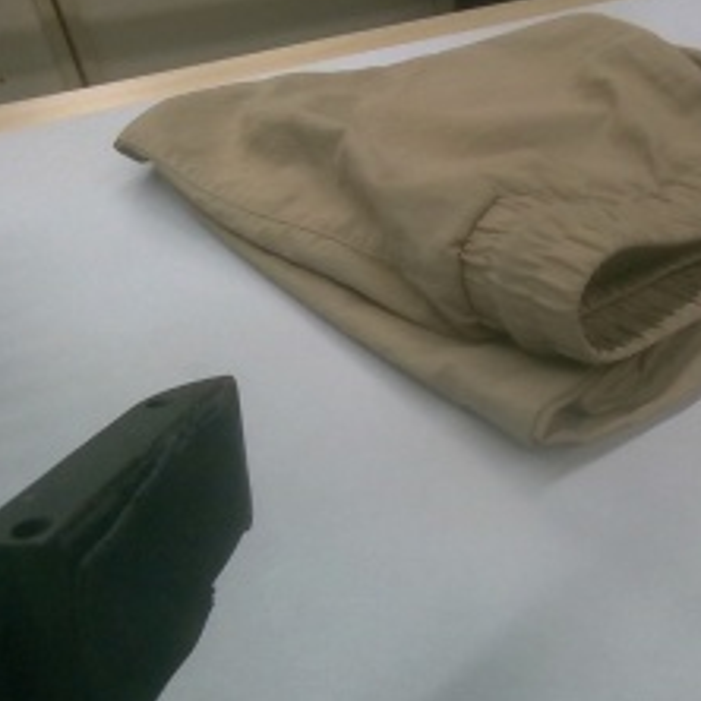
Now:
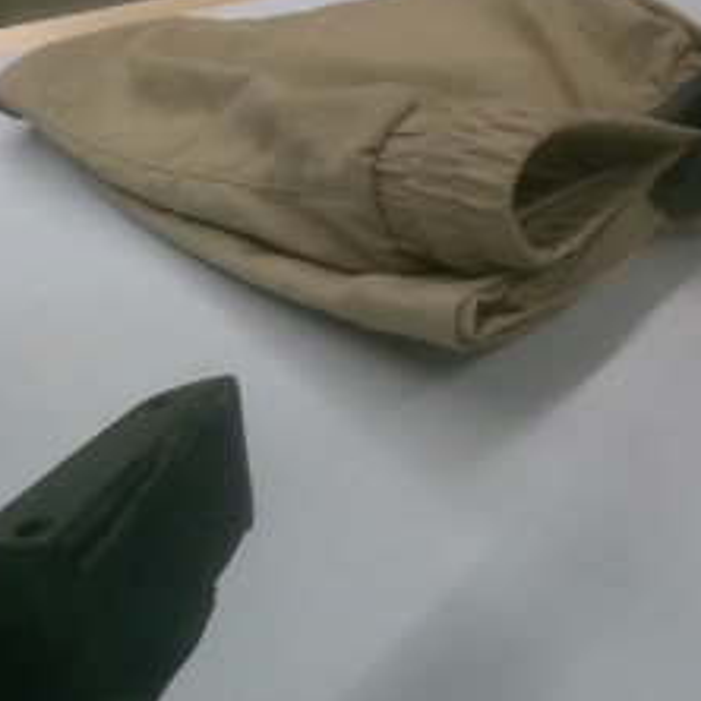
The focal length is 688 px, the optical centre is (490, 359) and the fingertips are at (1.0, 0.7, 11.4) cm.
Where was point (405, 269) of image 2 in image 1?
[485, 339]
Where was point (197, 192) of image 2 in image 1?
[309, 244]
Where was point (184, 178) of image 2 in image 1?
[297, 230]
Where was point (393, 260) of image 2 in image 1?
[475, 333]
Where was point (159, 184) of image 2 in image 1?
[272, 233]
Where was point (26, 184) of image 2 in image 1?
[148, 220]
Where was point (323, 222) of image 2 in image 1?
[417, 293]
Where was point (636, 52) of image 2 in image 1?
out of view
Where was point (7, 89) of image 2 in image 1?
[140, 138]
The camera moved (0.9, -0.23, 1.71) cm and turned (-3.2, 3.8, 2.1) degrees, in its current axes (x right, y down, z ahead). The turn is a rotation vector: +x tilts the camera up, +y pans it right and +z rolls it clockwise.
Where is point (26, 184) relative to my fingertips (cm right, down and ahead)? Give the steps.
Same point in image 1: (148, 220)
Lens distortion: small
Corrected for the turn = (148, 220) rotated by (3.2, -3.8, -2.1) degrees = (78, 188)
Parallax in x = 78 - 26 = 52 px
Pixels from centre = 78 - 490 = -412 px
Depth = (focal length * move right - pixels from centre * move ahead) / parallax = (688 * 0.9 - (-412) * 1.71) / 52 = (619.2 - (-704.52)) / 52 = 1323.72 / 52 = 25.5 cm
Right of the camera ~ -17.4 cm
Down from the camera ~ -6.5 cm
Offset = (right, down, depth) - fingertips = (-17.4, -6.5, 25.5) - (1.0, 0.7, 11.4) = (-18.4, -7.2, 14.1) cm
Between the fingers? no
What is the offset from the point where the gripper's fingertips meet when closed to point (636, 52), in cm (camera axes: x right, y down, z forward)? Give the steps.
Same point in image 1: out of view, so can't triangulate
Estimated depth ~ 26.6 cm
Right of the camera = (x - centre x) * depth / focal length = (636 - 490) * 26.6 / 688 = 5.6 cm
Down from the camera = (y - centre y) * depth / focal length = (52 - 359) * 26.6 / 688 = -11.9 cm
Offset = (right, down, depth) - fingertips = (5.6, -11.9, 26.6) - (1.0, 0.7, 11.4) = (4.6, -12.6, 15.2) cm
Between the fingers? no
